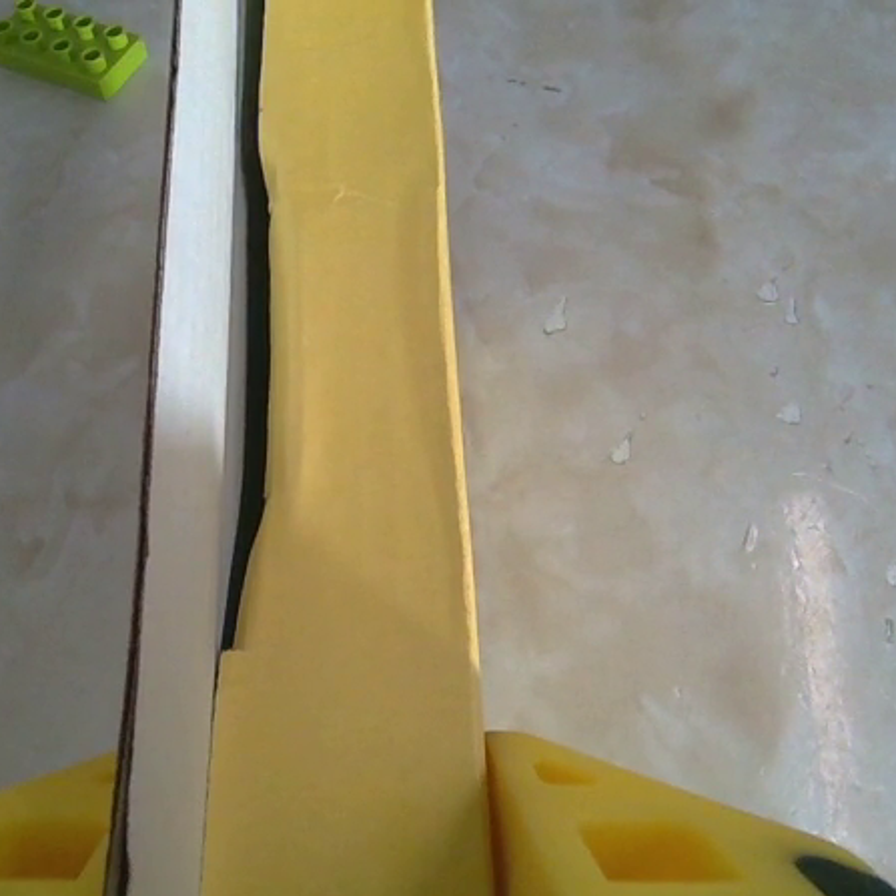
Say the depth of the box seen at 351,502. In centimetres, please.
Answer: 9.2
In the wrist-mounted camera's frame, is an up or a down shift needed to point at the box seen at 351,502?
Answer: up
